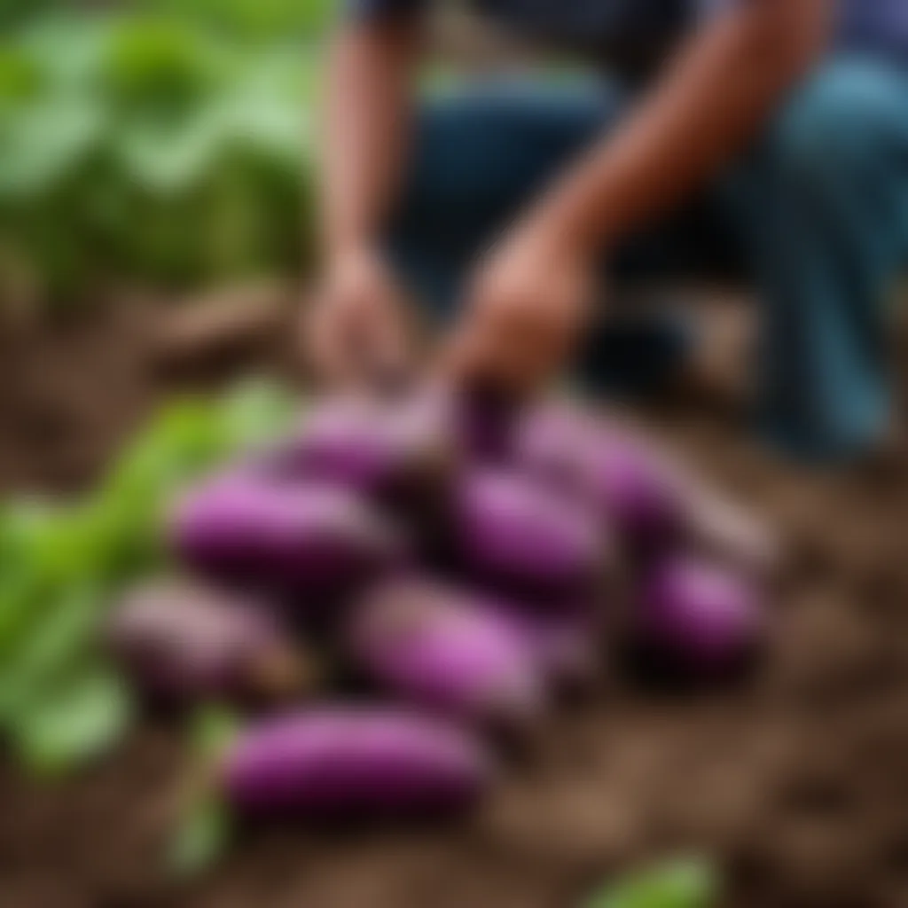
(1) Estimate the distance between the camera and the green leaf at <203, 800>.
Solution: 7.1 feet
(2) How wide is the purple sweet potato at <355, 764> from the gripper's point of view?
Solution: 0.2 feet
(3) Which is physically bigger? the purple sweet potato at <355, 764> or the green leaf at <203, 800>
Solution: the purple sweet potato
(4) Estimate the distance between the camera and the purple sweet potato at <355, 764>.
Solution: 7.1 feet
